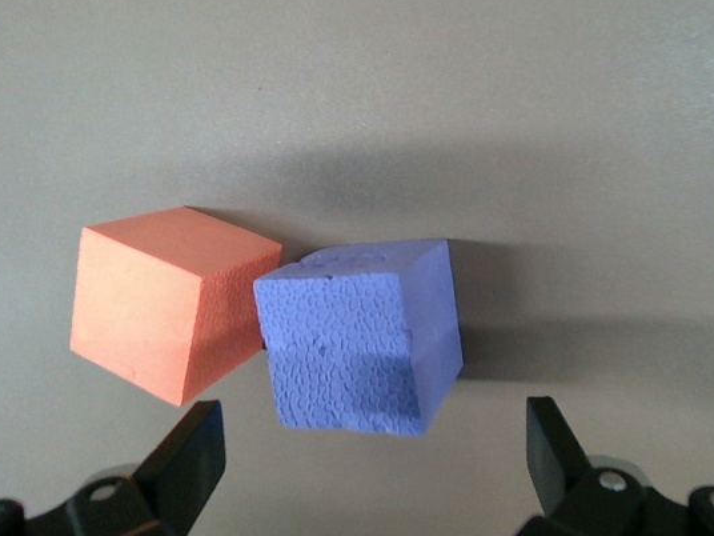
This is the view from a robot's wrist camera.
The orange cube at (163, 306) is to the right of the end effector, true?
Nope.
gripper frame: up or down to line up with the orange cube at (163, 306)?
Up.
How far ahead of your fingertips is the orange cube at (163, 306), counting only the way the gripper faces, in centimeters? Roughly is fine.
4cm.
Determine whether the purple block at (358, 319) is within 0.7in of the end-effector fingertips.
Nope.
